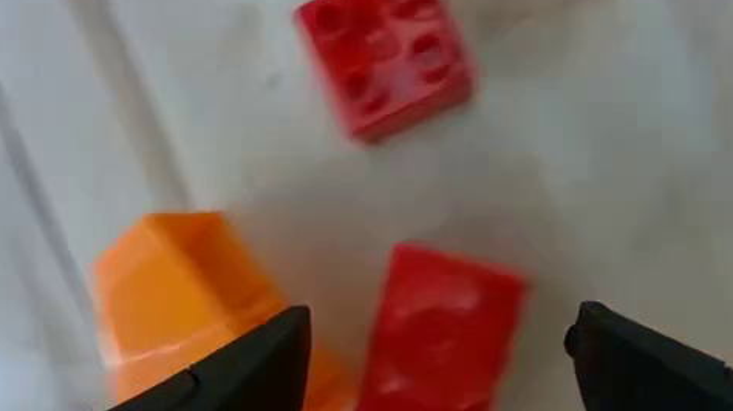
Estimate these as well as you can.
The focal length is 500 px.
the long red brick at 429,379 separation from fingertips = 0.017m
